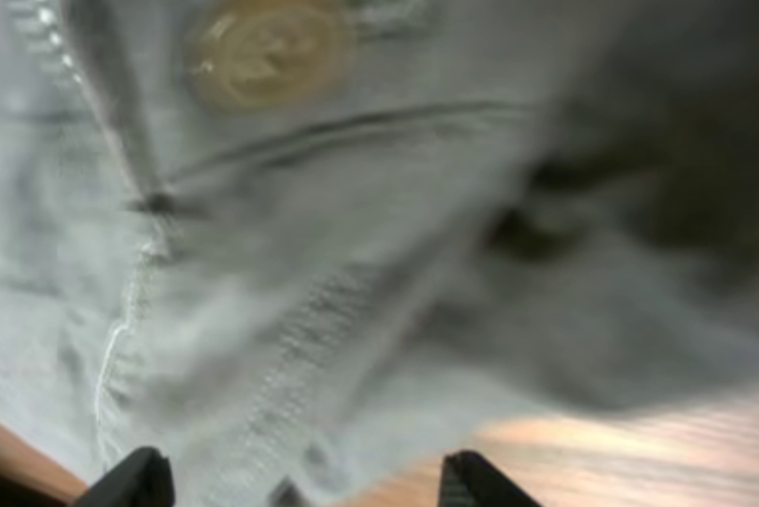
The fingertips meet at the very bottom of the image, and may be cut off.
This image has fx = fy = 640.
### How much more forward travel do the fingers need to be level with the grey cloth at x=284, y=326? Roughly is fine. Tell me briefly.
7 cm forward.

